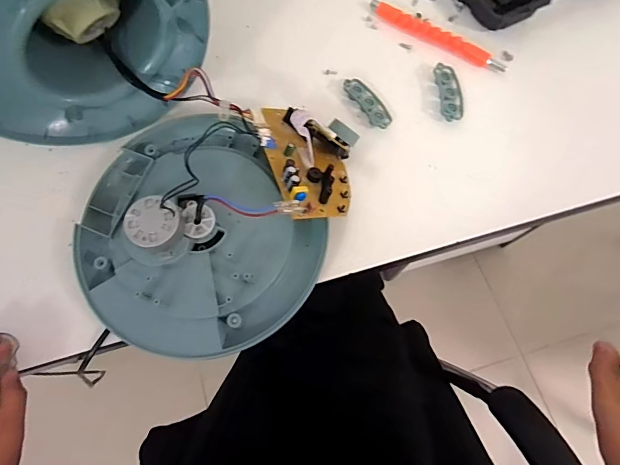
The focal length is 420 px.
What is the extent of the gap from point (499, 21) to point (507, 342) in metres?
0.835

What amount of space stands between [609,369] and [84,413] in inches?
40.80

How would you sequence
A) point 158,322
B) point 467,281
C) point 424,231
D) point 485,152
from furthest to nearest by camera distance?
point 467,281 → point 485,152 → point 424,231 → point 158,322

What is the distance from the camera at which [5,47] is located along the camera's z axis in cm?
34.4

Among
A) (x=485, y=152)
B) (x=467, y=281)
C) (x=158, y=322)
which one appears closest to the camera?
(x=158, y=322)

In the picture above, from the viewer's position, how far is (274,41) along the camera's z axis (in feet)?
1.609

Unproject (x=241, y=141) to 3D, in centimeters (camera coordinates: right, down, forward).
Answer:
(-7.3, -9.6, 43.1)

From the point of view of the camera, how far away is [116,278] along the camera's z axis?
379 millimetres

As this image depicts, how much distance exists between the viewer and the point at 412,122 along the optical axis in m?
0.454

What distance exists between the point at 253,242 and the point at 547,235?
961 mm

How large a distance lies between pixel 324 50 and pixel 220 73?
0.125 m

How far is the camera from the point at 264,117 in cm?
41.8

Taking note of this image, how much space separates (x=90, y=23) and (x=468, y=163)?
41.2cm

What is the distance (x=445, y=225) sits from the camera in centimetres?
42.6

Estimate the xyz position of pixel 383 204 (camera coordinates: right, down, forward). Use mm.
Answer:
(73, -28, 423)

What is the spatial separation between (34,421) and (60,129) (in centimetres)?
79.6

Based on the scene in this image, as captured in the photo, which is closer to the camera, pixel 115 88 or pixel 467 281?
pixel 115 88

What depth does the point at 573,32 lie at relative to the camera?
50.4 centimetres

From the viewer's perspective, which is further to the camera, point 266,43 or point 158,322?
point 266,43

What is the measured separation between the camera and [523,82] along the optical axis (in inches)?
19.05

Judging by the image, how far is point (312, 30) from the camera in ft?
1.617

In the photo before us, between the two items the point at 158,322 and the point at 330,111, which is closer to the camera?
the point at 158,322

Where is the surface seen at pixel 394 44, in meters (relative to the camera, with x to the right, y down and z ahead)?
(0.097, -0.218, 0.486)
